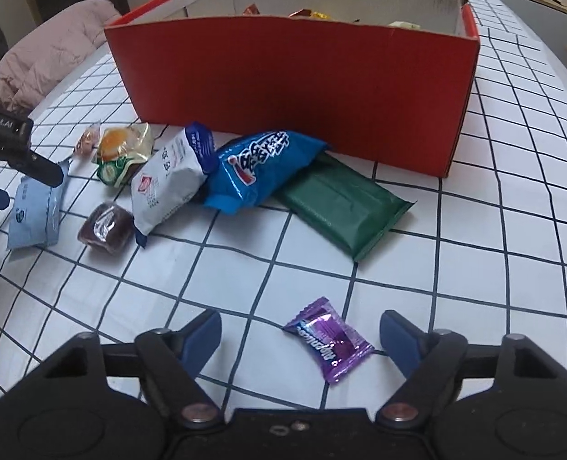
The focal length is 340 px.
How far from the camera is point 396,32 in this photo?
148 millimetres

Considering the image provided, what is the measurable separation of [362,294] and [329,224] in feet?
0.151

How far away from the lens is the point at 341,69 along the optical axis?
18.2 centimetres

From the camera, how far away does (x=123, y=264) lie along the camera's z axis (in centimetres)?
21.1

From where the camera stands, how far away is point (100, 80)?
0.403 metres

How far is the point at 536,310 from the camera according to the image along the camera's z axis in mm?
158

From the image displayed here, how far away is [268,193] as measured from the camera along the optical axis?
212 mm

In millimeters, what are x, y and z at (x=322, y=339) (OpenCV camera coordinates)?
(19, 54, 162)

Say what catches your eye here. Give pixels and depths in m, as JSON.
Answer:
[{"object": "white-and-blue pouch", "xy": [171, 180], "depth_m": 0.201}, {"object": "red cardboard box", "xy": [294, 85], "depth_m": 0.207}, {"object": "purple candy", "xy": [330, 338], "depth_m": 0.162}, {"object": "blue snack bag", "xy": [262, 163], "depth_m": 0.201}, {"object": "dark brown wrapped cake", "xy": [106, 222], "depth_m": 0.208}, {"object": "checked cloth", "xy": [513, 199], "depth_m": 0.206}]

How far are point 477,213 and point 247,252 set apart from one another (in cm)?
15.6

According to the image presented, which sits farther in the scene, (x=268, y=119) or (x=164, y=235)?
(x=268, y=119)

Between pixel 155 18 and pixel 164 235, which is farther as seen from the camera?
pixel 155 18

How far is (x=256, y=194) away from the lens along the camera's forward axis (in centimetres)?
20.6

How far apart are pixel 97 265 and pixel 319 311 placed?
157 millimetres

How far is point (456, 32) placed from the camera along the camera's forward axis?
288mm

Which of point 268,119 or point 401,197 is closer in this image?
point 401,197

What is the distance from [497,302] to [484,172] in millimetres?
109

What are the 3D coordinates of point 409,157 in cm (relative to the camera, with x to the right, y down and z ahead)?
(8.7, -5.1, 22.0)
